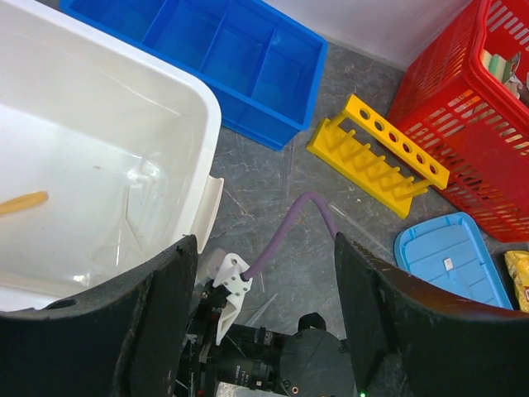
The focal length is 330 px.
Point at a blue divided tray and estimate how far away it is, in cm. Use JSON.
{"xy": [259, 59], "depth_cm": 56.9}
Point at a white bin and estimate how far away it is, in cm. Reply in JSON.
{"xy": [109, 128], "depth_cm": 40.0}
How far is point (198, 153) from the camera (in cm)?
29.6
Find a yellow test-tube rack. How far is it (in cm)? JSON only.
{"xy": [335, 145], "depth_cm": 55.7}
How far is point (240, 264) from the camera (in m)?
0.299
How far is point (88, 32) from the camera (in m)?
0.280
